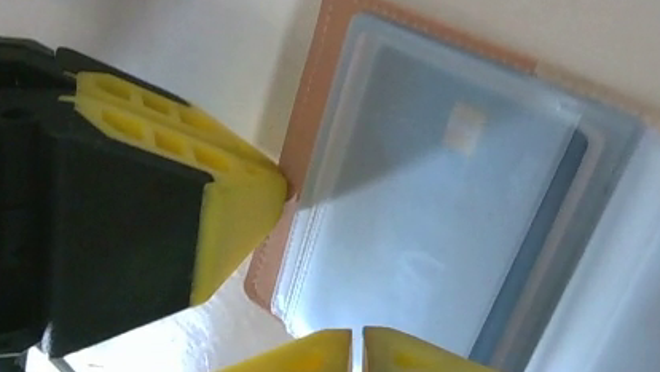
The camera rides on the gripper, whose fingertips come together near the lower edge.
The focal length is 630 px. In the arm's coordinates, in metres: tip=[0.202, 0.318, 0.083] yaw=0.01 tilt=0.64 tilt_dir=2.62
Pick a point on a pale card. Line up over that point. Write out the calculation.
Pale card: at (469, 133)
Spot straight below the gripper: (500, 247)
Gap right in the picture ≈ -0.009 m
Gap up in the picture ≈ 0.025 m
Picture right, in the arm's axes = (cos(yaw), sin(yaw)) = (cos(0.01), sin(0.01)) = (1.000, 0.010)
Picture up, in the arm's axes = (-sin(yaw), cos(yaw)) = (-0.010, 1.000)
Move = gap right * picture right + gap up * picture up = -0.009 * (1.000, 0.010) + 0.025 * (-0.010, 1.000) = (-0.009, 0.025) m
New position = tip + move = (0.202, 0.318) + (-0.009, 0.025) = (0.193, 0.343) m
Length of the move = sqrt((-0.009)^2 + 0.025^2) = 0.027 m
Already lined up (within 0.02 m)? 0.027 >= 0.02, so no
